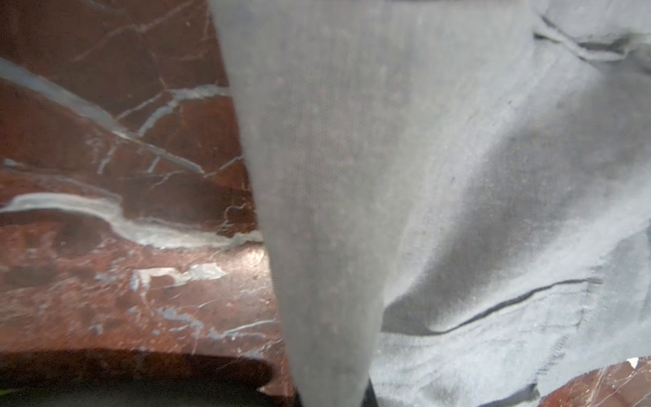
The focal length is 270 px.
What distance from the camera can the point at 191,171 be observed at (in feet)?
0.349

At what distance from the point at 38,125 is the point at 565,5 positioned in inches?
7.18

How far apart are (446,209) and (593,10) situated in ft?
0.269

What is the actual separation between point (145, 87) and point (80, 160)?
3.4cm

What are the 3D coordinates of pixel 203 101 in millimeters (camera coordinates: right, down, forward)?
(-44, -34, 99)

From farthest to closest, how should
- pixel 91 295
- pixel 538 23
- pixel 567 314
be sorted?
1. pixel 567 314
2. pixel 91 295
3. pixel 538 23

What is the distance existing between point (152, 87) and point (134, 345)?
107 millimetres

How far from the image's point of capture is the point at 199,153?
10.5cm

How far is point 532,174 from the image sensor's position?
9.6 centimetres

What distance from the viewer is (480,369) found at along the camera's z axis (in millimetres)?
144

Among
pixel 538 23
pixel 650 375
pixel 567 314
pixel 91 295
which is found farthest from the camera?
pixel 650 375

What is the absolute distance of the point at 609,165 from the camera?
0.095 metres

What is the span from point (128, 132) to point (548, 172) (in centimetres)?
15.4

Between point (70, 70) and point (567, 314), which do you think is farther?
point (567, 314)

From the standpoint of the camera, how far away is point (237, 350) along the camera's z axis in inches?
5.41

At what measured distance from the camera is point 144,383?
12.5 centimetres

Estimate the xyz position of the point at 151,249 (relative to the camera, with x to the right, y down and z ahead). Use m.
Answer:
(-0.071, 0.018, 0.113)

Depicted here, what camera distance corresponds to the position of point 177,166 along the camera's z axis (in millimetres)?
105

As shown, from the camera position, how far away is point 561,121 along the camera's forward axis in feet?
0.313

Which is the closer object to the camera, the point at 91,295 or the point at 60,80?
the point at 60,80

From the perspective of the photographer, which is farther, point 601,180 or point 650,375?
point 650,375

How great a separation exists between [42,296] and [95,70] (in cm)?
8.6

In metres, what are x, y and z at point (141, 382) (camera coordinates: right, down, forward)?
(-0.085, 0.077, 0.125)
